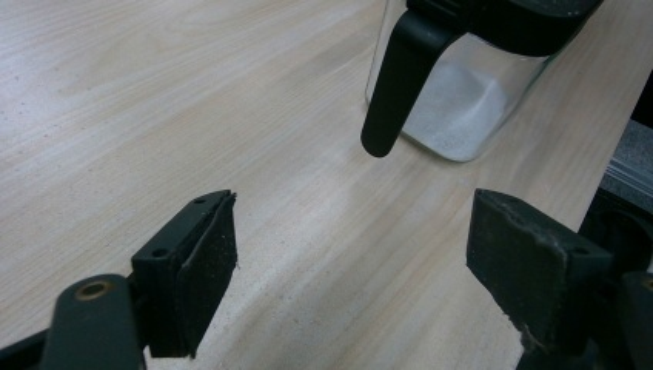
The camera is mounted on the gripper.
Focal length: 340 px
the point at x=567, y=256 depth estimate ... 2.5 inches
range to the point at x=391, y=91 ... 4.9 inches
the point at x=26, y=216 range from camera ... 5.4 inches
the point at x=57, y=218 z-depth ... 5.5 inches
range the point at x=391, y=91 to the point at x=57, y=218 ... 5.7 inches
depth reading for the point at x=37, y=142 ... 6.2 inches
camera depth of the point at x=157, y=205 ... 5.8 inches
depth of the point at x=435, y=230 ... 6.0 inches
